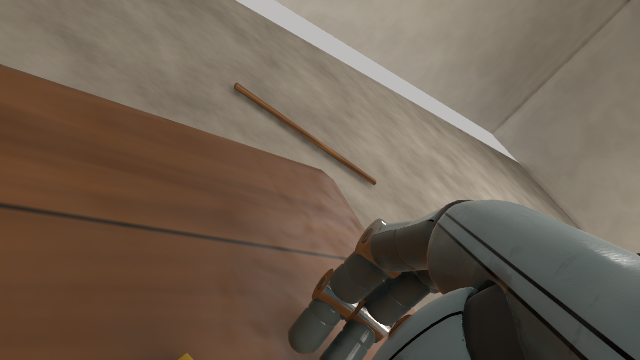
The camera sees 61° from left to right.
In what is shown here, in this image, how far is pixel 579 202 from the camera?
687.6cm

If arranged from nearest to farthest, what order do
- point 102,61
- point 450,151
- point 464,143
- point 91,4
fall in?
point 102,61, point 91,4, point 450,151, point 464,143

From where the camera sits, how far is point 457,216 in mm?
141

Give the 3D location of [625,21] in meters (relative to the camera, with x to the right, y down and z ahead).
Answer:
(3.937, -2.043, 6.954)

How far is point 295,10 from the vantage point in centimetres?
488.0

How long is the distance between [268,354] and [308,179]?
0.605 feet

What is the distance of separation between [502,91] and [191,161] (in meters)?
7.455

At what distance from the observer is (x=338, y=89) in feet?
12.878

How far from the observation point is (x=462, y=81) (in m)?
6.697

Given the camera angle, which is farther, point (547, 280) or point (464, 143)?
point (464, 143)

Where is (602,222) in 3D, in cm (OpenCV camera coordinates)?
(348.2, 52.4, 665.0)

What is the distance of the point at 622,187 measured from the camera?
6581 millimetres

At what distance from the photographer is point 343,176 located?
8.947 ft

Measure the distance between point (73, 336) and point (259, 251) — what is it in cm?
12.3

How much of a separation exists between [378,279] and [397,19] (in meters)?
5.591

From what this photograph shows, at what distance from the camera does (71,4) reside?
7.016ft

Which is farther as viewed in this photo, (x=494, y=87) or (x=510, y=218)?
(x=494, y=87)

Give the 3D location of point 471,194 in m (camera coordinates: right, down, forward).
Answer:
(1.201, 0.115, 4.277)

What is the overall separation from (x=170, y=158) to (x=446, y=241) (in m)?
0.206

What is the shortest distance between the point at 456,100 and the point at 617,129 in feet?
6.616

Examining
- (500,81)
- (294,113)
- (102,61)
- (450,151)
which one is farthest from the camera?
(500,81)

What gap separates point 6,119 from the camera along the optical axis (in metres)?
0.239

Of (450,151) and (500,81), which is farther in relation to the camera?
(500,81)
